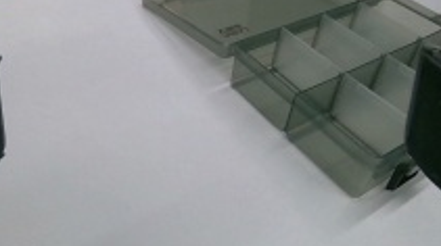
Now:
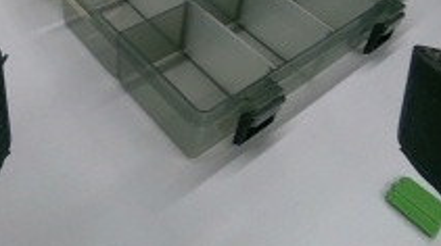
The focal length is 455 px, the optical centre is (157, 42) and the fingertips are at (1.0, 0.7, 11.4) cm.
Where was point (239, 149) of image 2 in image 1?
[391, 194]
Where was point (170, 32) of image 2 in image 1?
[321, 98]
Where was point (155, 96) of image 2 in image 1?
[326, 142]
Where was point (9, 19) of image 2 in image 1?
[185, 80]
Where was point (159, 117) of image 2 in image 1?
[324, 163]
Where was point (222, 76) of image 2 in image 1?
[369, 137]
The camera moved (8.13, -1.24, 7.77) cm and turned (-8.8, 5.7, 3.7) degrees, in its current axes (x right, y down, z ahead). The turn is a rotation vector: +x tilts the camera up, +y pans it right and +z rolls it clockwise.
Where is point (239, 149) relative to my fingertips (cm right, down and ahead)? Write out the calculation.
In image 1: (391, 194)
Lens distortion: small
With the camera's turn undone = (391, 194) rotated by (8.8, -5.7, -3.7) degrees = (336, 102)
Disparity in x = 336 - 239 = 97 px
Pixels from centre = 336 - 157 = 179 px
Depth = (focal length × move right - pixels from centre × move ahead) / disparity = (455 × 8.13 - 179 × 7.77) / 97 = (3699.15 - 1390.83) / 97 = 2308.32 / 97 = 23.8 cm
Right of the camera = (x - centre x) × depth / focal length = (239 - 157) × 23.8 / 455 = 4.3 cm
Down from the camera = (y - centre y) × depth / focal length = (149 - 42) × 23.8 / 455 = 5.6 cm
From the fingertips = (right, down, depth) - fingertips = (4.3, 5.6, 23.8) - (1.0, 0.7, 11.4) = (3.3, 4.9, 12.4) cm
Between the fingers? no
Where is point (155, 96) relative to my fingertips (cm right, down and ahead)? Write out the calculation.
In image 1: (326, 142)
Lens distortion: small
With the camera's turn undone = (326, 142) rotated by (8.8, -5.7, -3.7) degrees = (277, 60)
Disparity in x = 277 - 155 = 122 px
Pixels from centre = 277 - 157 = 120 px
Depth = (focal length × move right - pixels from centre × move ahead) / disparity = (455 × 8.13 - 120 × 7.77) / 122 = (3699.15 - 932.4) / 122 = 2766.75 / 122 = 22.7 cm
Right of the camera = (x - centre x) × depth / focal length = (155 - 157) × 22.7 / 455 = -0.1 cm
Down from the camera = (y - centre y) × depth / focal length = (96 - 42) × 22.7 / 455 = 2.7 cm
From the fingertips = (right, down, depth) - fingertips = (-0.1, 2.7, 22.7) - (1.0, 0.7, 11.4) = (-1.1, 2.0, 11.3) cm
Between the fingers? no
